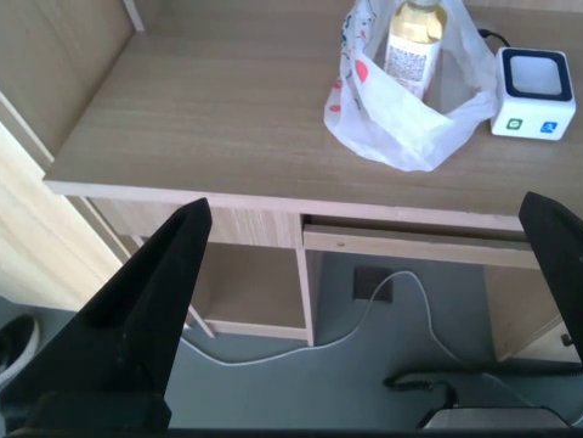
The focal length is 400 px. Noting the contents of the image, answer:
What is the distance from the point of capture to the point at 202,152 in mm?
524

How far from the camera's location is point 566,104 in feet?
1.540

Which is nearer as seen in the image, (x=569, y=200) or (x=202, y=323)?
(x=569, y=200)

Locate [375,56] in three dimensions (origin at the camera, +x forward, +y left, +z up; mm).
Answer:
(502, -106, 204)

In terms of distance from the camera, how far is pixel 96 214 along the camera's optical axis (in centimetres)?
65.7

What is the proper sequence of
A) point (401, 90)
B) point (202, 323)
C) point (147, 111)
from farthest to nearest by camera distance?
1. point (202, 323)
2. point (147, 111)
3. point (401, 90)

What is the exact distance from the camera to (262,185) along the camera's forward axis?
487mm

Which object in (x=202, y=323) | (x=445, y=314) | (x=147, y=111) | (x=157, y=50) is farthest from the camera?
(x=445, y=314)

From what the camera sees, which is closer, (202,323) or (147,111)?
(147,111)

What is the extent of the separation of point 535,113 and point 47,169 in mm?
609

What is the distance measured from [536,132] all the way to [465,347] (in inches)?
28.14

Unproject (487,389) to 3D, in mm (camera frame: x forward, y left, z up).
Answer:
(962, -492, -430)

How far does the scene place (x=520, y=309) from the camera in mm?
879

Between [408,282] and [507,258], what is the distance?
616 millimetres

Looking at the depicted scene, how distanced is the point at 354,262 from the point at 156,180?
0.803 metres

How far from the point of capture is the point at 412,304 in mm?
1108

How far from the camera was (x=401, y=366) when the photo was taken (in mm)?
1012

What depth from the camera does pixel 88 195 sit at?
0.520 meters

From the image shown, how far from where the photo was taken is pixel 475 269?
1159 mm

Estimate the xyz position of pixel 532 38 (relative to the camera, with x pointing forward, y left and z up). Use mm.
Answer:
(643, -403, 303)

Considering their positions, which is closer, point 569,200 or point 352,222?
point 569,200

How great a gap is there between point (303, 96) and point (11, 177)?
42.1 centimetres

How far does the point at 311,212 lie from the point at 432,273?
799 mm
